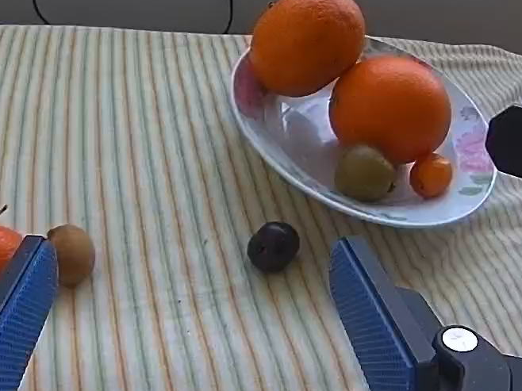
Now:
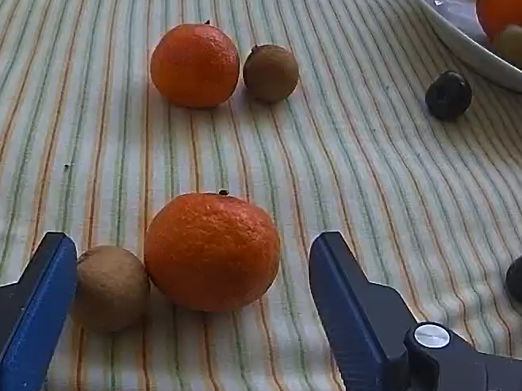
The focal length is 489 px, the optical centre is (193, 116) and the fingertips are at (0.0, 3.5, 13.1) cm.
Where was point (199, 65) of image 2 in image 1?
out of view
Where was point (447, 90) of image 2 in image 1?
[265, 244]
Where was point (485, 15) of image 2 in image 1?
[336, 126]
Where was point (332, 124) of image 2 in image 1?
[132, 300]
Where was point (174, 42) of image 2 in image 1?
out of view
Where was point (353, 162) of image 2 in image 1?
[145, 347]
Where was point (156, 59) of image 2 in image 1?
out of view
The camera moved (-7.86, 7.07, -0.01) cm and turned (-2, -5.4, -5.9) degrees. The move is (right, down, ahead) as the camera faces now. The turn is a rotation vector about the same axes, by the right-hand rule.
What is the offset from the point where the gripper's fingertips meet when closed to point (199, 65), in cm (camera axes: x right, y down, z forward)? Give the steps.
Match in image 1: out of view, so can't triangulate
Depth ≈ 19.6 cm
Right of the camera = (x - centre x) × depth / focal length = (199 - 193) × 19.6 / 489 = 0.2 cm
Down from the camera = (y - centre y) × depth / focal length = (65 - 116) × 19.6 / 489 = -2.0 cm
From the fingertips = (right, down, depth) - fingertips = (0.2, -2.0, 19.6) - (0.0, 3.5, 13.1) = (0.2, -5.5, 6.5) cm
Is that point where the fingertips would close? no
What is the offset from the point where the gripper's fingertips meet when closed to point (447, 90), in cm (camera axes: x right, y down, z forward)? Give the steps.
Match in image 1: (265, 244)
Lens distortion: too large to triangulate
Depth ≈ 22.1 cm
Right of the camera ≈ 12.7 cm
Down from the camera ≈ -1.3 cm
From the fingertips = (right, down, depth) - fingertips = (12.7, -1.3, 22.1) - (0.0, 3.5, 13.1) = (12.7, -4.8, 9.0) cm
Is that point where the fingertips would close? no
